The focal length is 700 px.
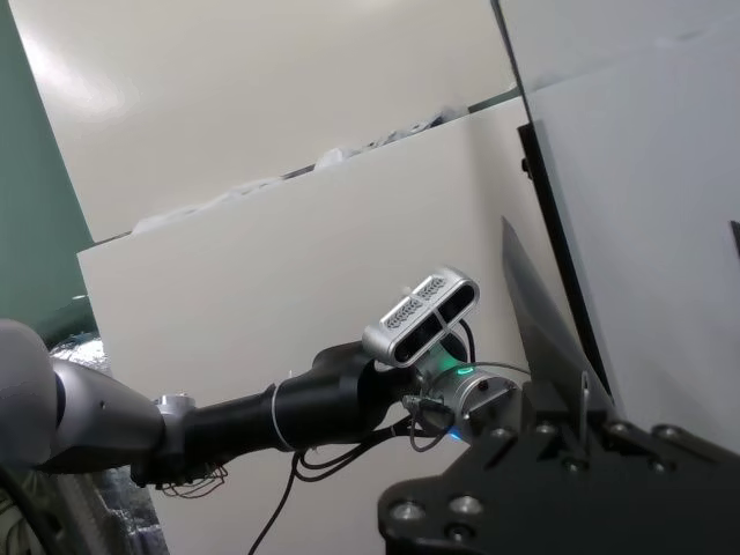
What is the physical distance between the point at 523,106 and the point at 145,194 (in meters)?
0.66

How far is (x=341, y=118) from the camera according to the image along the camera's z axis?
1.18 metres

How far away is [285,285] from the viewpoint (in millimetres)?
1063

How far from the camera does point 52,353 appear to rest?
3.852 ft

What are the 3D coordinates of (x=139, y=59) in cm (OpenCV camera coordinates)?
(-41.3, -39.0, 121.1)

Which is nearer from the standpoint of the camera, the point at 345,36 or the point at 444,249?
the point at 444,249

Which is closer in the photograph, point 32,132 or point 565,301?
point 565,301

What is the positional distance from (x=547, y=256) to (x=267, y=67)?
0.57m

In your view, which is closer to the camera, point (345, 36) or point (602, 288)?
point (602, 288)

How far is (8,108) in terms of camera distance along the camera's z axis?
4.881 feet

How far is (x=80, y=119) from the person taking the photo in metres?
1.23

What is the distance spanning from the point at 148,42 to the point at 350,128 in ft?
1.24

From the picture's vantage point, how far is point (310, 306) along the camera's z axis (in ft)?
3.48

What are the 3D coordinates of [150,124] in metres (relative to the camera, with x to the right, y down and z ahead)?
(-0.396, -0.281, 1.218)

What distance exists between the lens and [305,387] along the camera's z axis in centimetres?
61.4

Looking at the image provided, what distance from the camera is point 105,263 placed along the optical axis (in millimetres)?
1097

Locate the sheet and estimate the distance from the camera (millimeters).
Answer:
[312, 266], 1056 millimeters

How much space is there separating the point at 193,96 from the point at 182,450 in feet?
2.41
